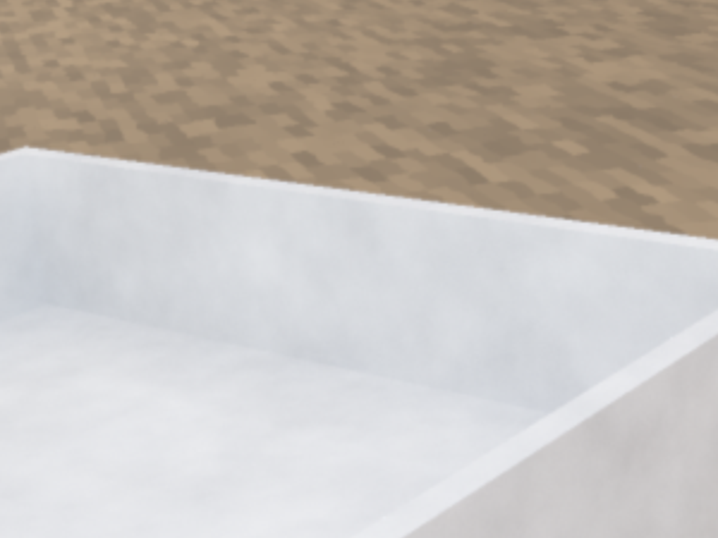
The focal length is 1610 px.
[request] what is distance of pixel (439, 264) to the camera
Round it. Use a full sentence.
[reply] The scene depth at pixel (439, 264) is 60 cm.
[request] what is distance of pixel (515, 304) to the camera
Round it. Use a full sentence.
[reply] The scene depth at pixel (515, 304) is 59 cm.
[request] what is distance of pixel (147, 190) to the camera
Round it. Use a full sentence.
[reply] The scene depth at pixel (147, 190) is 70 cm.
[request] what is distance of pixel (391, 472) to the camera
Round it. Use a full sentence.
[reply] The scene depth at pixel (391, 472) is 55 cm.
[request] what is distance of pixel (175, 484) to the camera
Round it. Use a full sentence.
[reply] The scene depth at pixel (175, 484) is 56 cm.
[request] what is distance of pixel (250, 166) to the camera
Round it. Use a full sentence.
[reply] The scene depth at pixel (250, 166) is 101 cm.
